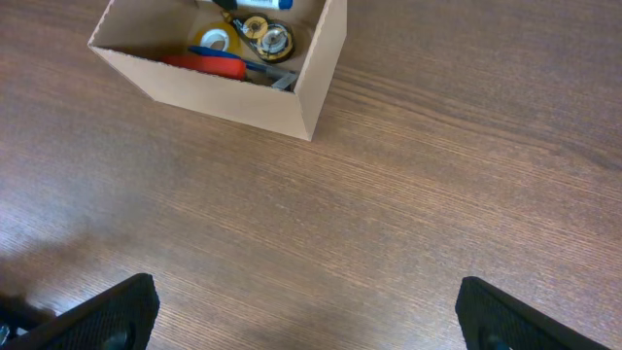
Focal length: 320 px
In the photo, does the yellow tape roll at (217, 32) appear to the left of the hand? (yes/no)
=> Yes
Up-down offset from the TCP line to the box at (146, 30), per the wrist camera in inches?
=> 3 inches up
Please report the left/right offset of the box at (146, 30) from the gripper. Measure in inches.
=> 7 inches to the left
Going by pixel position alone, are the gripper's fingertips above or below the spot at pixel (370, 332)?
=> Above
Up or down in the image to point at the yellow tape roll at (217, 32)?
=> Up
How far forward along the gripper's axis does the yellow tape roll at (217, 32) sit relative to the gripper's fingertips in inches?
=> About 13 inches
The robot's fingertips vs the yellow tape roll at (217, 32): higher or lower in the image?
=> Lower
